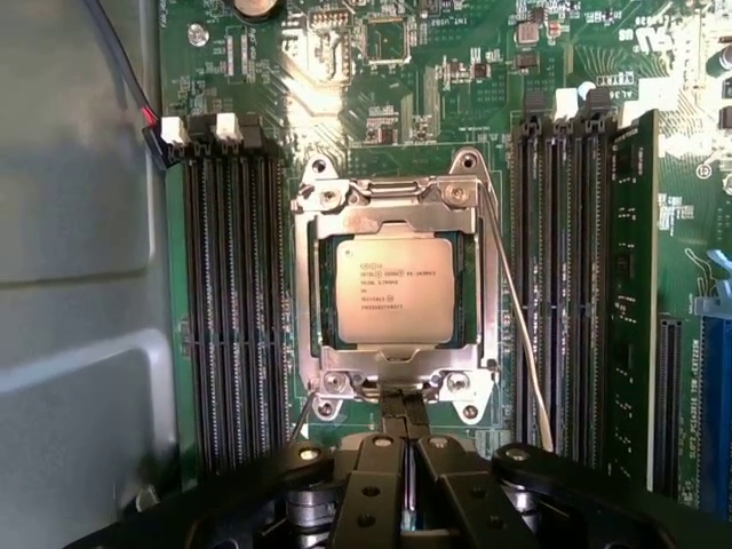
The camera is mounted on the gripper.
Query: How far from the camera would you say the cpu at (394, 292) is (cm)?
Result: Approx. 16.5 centimeters.
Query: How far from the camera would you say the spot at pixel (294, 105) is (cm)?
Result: Approx. 17.2 centimeters.
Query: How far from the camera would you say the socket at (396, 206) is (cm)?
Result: Approx. 16.5 centimeters.
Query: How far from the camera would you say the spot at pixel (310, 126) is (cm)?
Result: Approx. 17.2 centimeters.
